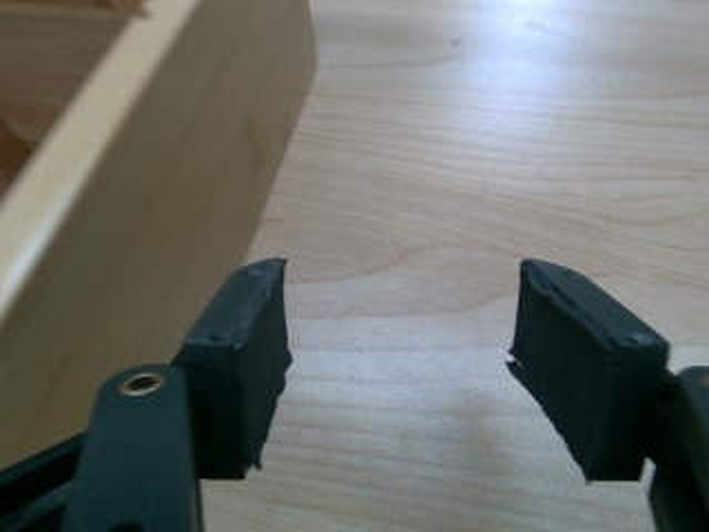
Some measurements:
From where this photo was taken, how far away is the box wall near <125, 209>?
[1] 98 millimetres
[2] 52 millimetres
[1]
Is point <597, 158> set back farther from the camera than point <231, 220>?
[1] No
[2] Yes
[2]
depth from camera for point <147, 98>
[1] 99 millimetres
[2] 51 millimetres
[1]
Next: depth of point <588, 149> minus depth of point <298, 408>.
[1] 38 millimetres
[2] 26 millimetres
[1]
